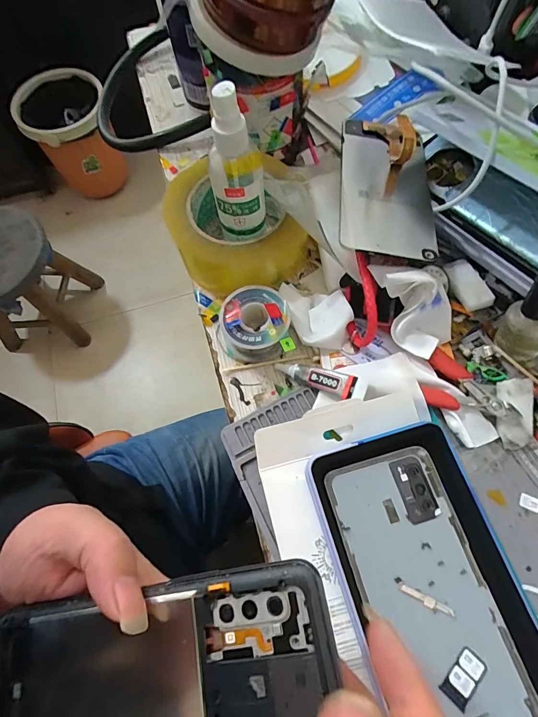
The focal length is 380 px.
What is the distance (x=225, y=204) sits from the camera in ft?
0.950

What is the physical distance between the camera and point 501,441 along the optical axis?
0.899 feet

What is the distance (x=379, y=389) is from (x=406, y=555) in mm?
107

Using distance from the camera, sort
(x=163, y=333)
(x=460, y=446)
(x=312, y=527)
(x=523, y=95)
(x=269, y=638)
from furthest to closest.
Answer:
(x=163, y=333) → (x=523, y=95) → (x=460, y=446) → (x=312, y=527) → (x=269, y=638)

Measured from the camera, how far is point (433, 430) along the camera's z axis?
0.852 ft

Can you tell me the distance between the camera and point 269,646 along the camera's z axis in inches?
5.79

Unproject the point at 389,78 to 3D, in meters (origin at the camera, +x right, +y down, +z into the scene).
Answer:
(0.119, -0.277, 0.377)

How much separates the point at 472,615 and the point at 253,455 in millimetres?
161

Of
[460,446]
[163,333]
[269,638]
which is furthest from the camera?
[163,333]

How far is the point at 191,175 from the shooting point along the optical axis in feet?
1.094

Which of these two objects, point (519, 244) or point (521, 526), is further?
point (519, 244)

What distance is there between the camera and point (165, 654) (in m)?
0.156

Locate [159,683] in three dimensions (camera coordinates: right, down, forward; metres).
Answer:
(-0.044, 0.130, 0.153)

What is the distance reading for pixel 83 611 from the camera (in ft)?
0.570

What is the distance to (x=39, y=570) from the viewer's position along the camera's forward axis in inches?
6.92

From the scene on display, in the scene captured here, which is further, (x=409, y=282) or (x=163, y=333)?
(x=163, y=333)

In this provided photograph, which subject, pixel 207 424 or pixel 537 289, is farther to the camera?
pixel 207 424

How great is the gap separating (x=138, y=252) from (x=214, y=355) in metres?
1.211

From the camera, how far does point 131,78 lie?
44.0cm

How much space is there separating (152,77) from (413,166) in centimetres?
34.7

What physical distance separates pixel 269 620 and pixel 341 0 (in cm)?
59.9

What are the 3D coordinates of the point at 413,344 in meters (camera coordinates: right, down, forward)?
(0.110, -0.011, 0.292)

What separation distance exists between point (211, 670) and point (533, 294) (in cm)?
27.7
